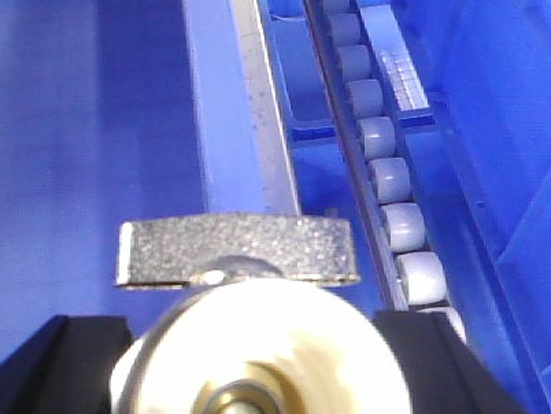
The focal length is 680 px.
For my depth test, please say which of the spot at (111, 19) and the spot at (520, 258) is the farther object.

The spot at (111, 19) is more distant.

How far off is the roller track at (384, 174) from whoever took this picture?

It's about 40.2 centimetres away.

From this vantage point, how far off is the spot at (487, 184)?

44.2 centimetres from the camera.

